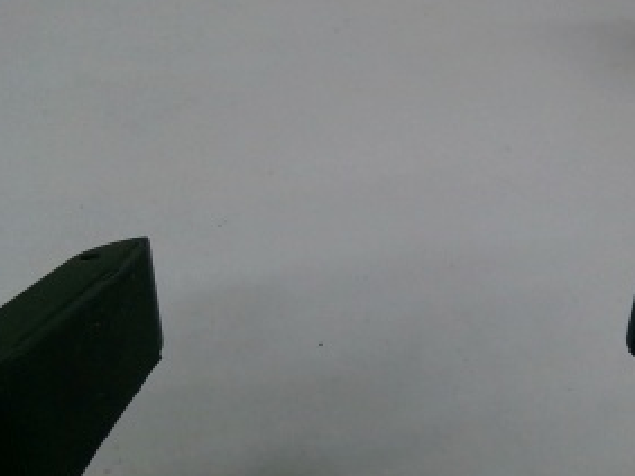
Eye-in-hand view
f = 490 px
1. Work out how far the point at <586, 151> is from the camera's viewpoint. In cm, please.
Roughly 19.3 cm.
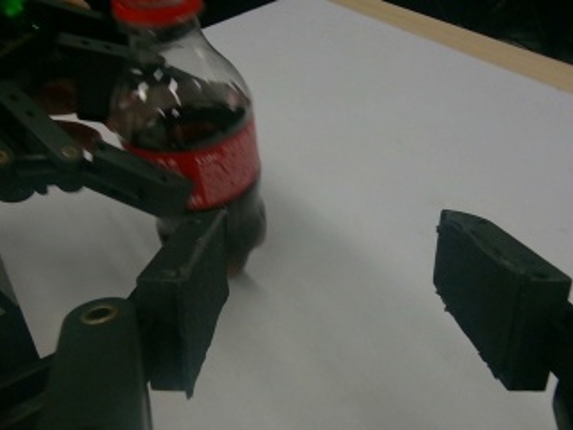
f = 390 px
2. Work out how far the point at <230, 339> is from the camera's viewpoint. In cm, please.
Roughly 23.5 cm.
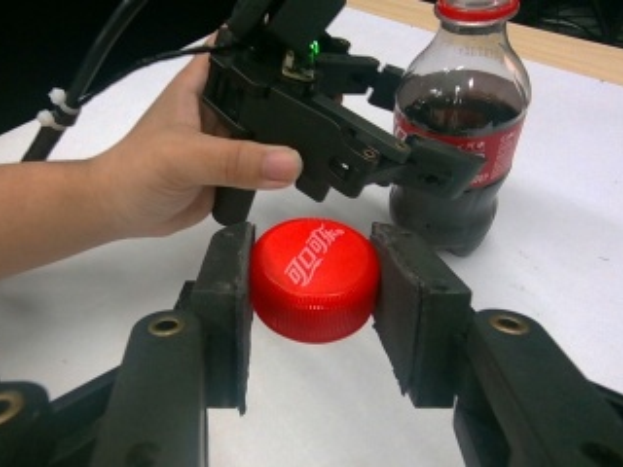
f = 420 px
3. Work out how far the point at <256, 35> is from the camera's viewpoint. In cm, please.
Roughly 18.1 cm.
